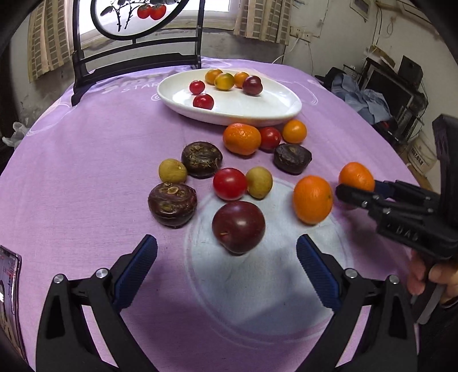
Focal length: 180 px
Is the gripper opening of 0.047 m wide enough to fit around the dark red apple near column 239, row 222?
Answer: yep
with the dark red apple as reference, is the white plate near column 277, row 104 up or down in the image
Answer: up
Would getting the white plate near column 277, row 104 to the dark red apple involve moving it closer to the camera or farther from the camera?
Answer: closer
